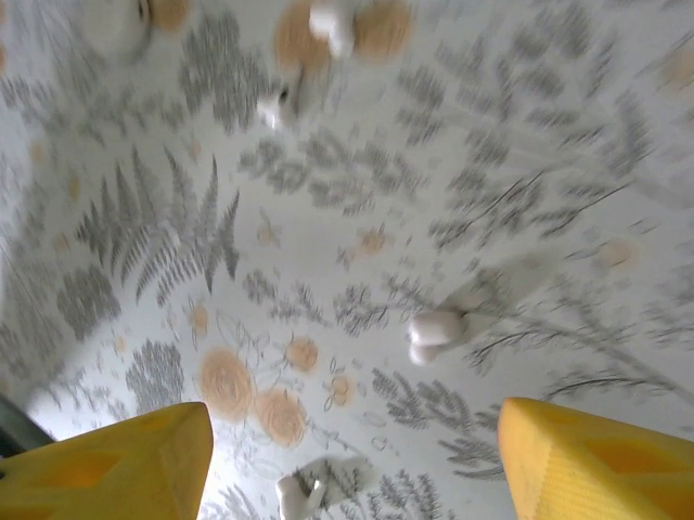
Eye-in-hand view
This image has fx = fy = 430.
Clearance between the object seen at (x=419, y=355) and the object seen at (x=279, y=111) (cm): 12.5 cm
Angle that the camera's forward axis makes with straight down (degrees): 28°
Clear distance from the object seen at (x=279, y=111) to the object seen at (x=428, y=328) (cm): 11.5 cm
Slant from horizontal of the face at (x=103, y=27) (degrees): 10°
